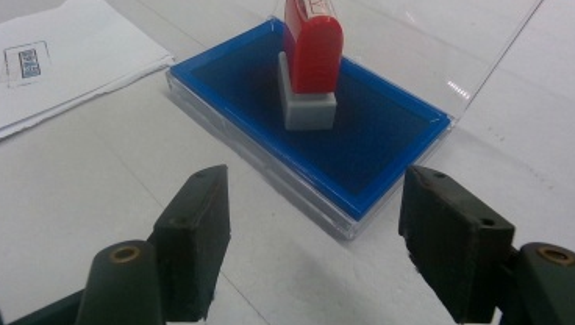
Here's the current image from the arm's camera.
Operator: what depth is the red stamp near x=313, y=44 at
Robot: About 13.9 centimetres.
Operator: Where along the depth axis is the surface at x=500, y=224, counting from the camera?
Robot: About 6.9 centimetres.
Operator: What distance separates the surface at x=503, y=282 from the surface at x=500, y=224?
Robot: About 1.1 centimetres.
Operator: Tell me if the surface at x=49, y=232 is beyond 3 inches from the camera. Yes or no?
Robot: Yes.
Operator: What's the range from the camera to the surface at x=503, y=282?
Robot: About 6.7 centimetres.
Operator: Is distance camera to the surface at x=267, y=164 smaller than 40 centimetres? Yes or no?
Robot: Yes.
